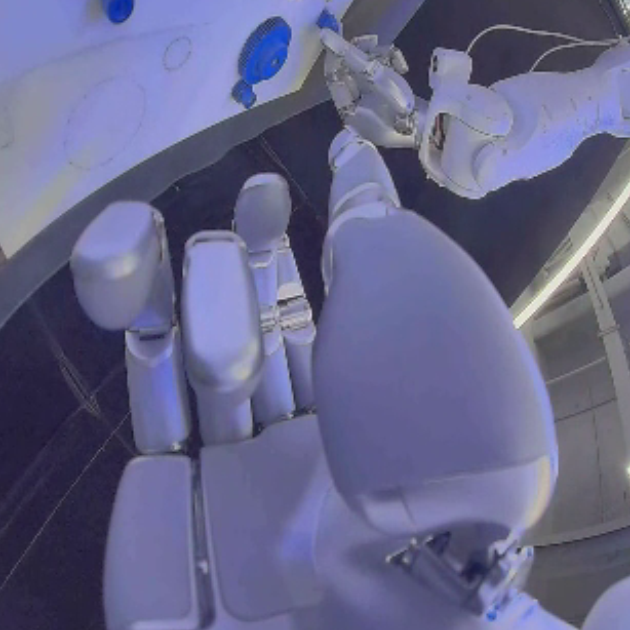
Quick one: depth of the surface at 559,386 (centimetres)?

around 193 centimetres

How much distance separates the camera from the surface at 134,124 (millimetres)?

around 157 millimetres

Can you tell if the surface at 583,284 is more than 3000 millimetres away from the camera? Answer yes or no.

no

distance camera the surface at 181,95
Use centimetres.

around 18 centimetres

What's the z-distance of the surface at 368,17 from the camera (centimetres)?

around 32 centimetres

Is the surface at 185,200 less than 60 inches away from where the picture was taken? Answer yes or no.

yes

